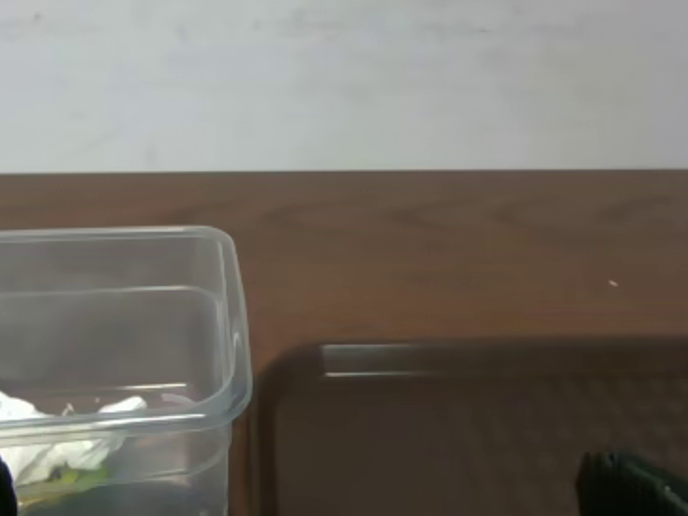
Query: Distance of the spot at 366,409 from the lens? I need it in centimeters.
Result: The spot at 366,409 sits about 33.8 cm away.
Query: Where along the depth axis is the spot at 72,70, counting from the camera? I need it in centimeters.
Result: Estimated at 54.1 cm.
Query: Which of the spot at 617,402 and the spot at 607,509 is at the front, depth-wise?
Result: It looks like the spot at 607,509 is nearer.
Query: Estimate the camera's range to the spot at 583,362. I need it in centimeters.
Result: Roughly 38.9 cm from the viewpoint.
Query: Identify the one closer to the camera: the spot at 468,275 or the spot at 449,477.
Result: The spot at 449,477 is the nearer one.
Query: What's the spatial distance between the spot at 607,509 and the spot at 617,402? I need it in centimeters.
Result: The distance is about 29.9 cm.
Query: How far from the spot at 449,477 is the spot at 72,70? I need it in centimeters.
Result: approx 47.3 cm
